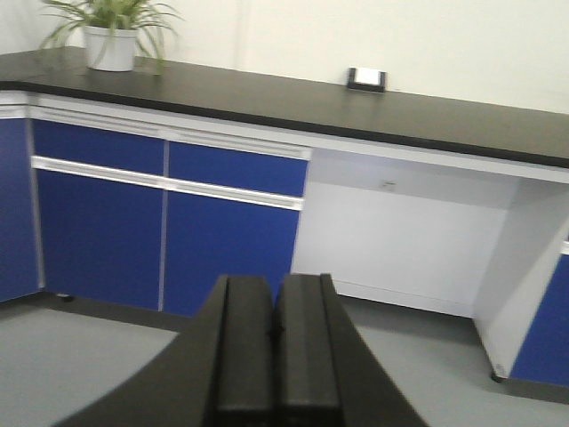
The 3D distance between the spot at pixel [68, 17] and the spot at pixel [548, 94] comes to 1.76 meters.
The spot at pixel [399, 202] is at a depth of 1.55 meters.
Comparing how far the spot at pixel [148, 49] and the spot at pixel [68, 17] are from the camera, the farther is the spot at pixel [148, 49].
